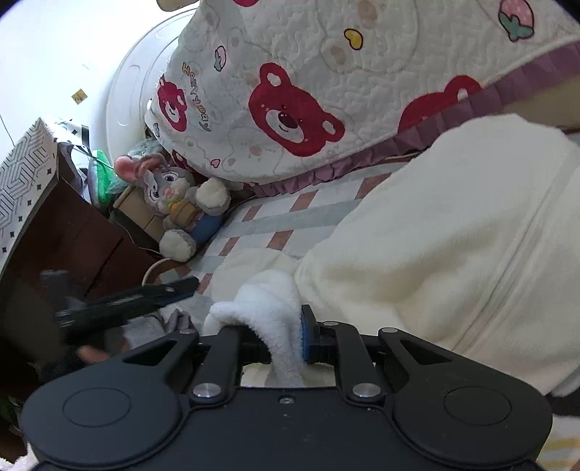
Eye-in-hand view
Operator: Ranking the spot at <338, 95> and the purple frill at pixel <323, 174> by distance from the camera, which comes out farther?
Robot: The purple frill at pixel <323, 174>.
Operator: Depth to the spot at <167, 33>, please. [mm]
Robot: 1087mm.
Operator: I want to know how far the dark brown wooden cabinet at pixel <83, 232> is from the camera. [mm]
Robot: 632mm.
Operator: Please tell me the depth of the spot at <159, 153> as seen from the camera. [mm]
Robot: 895mm.
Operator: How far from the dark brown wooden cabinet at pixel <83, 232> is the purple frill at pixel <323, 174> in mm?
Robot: 705mm.
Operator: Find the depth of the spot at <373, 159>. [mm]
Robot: 554mm.
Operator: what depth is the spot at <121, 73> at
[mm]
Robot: 1023mm.
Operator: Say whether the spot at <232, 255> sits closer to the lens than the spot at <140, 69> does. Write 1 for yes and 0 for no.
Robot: 1
